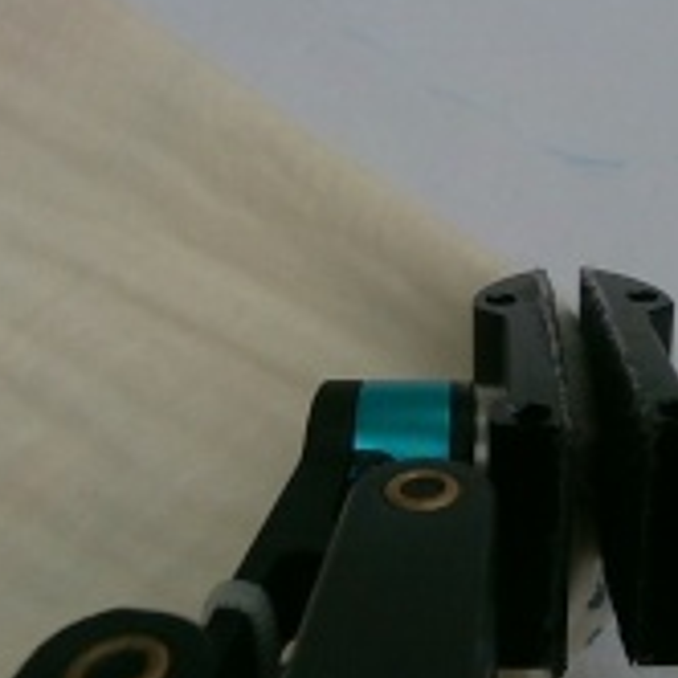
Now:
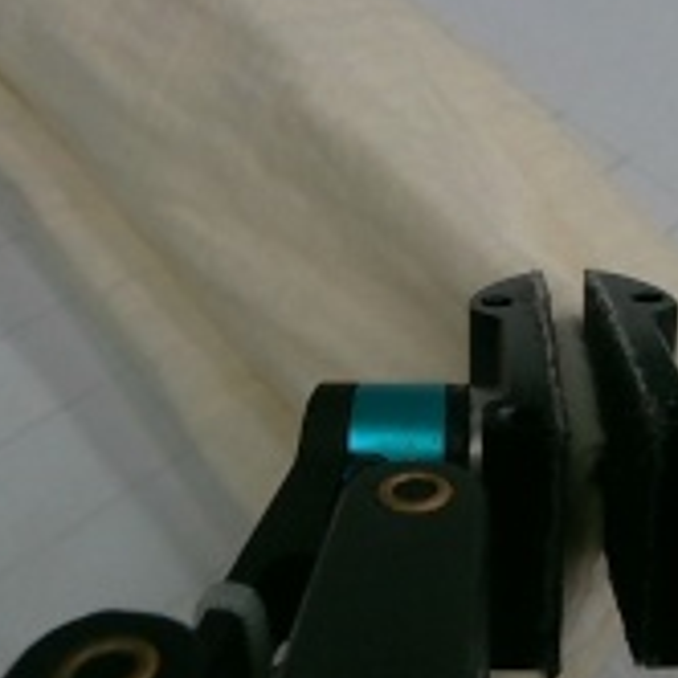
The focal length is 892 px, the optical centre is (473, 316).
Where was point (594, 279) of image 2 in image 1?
on the gripper
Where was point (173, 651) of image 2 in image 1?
on the gripper
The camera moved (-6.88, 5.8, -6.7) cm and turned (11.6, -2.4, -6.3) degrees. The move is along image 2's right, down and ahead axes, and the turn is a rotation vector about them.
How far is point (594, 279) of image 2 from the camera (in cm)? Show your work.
Same point in image 1: it moves with the camera, so can't triangulate
Depth ≈ 10.3 cm
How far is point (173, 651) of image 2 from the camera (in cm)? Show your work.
Same point in image 1: it moves with the camera, so can't triangulate
Depth ≈ 5.5 cm
